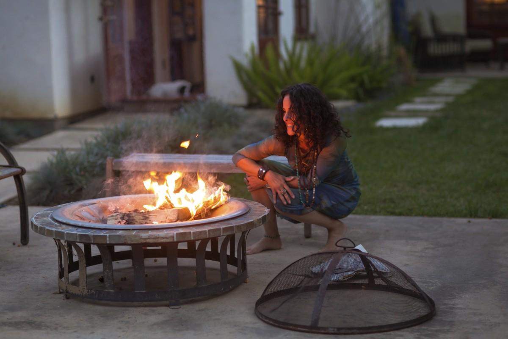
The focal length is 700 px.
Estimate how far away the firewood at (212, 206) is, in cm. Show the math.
Opposite edges: (193, 218), (227, 195)
True span: about 23.7 cm
Span in the image = sqrt((227 - 193)^2 + (218 - 195)^2) = 41 px
Distance from the camera = focal length * true span / span in the image = 700 * 23.7 / 41 = 404.6 cm
